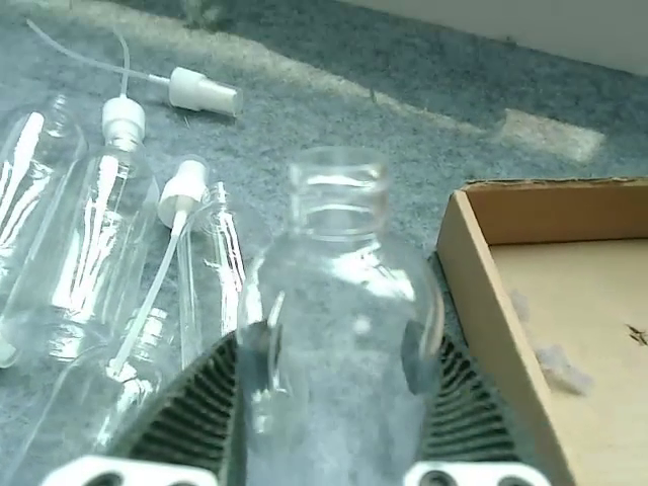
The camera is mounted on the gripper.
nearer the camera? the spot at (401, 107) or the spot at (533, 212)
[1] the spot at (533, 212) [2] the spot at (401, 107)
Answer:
[1]
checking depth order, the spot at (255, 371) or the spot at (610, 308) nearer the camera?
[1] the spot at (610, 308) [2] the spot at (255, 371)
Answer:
[2]
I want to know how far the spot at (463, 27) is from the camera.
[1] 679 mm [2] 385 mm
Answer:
[2]
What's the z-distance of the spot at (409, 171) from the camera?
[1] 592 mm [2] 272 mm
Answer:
[2]
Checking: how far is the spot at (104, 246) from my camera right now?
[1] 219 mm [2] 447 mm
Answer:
[1]
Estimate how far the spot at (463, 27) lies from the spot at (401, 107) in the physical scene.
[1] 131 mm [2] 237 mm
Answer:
[1]
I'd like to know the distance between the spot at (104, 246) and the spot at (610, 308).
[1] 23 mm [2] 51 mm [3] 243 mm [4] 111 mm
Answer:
[3]
